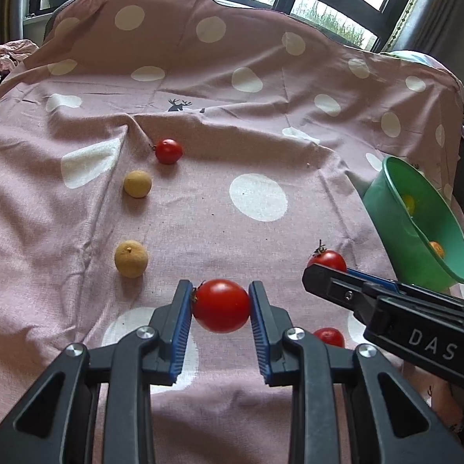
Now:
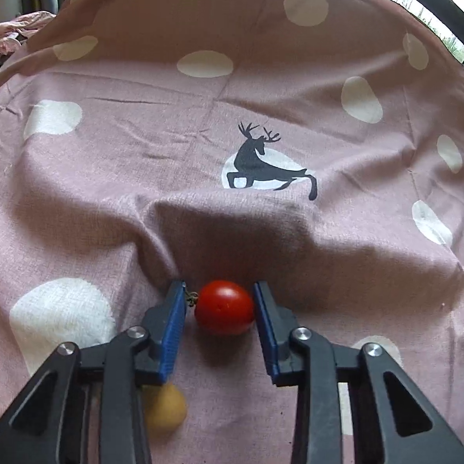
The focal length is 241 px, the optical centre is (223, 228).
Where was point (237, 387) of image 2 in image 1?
[176, 186]
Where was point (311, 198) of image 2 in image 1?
[200, 112]
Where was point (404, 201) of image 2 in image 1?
[276, 126]
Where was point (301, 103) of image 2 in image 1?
[205, 86]
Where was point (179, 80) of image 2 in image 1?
[134, 83]
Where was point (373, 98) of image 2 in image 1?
[256, 78]
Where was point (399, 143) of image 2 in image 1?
[273, 99]
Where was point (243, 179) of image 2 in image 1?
hidden
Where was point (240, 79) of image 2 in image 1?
[169, 79]
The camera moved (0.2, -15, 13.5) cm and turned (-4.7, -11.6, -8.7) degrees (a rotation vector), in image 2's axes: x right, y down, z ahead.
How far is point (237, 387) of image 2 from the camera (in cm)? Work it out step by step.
Same point in image 1: (176, 186)
Lens distortion: too large to triangulate
Depth by eye ≈ 10.6 cm
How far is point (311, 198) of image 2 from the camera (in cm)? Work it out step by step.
Same point in image 1: (200, 112)
Lens distortion: too large to triangulate
Depth by eye ≈ 12.9 cm
